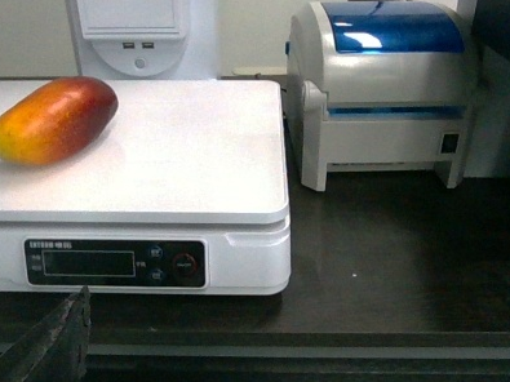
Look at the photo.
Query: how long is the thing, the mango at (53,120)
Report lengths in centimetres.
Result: 11.0 cm
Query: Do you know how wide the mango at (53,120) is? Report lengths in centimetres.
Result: 5.8 cm
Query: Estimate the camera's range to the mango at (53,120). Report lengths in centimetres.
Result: 40.7 cm
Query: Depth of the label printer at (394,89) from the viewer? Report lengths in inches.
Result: 19.9 in
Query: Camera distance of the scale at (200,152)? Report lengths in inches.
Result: 17.7 in
